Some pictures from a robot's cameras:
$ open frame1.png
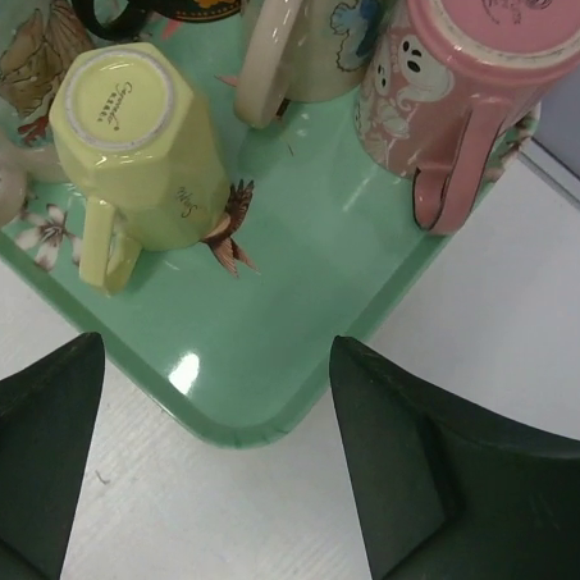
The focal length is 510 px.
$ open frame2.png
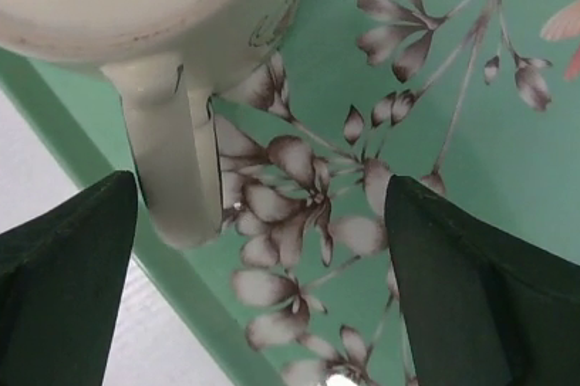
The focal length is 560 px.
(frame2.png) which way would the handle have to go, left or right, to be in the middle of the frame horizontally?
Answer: Right.
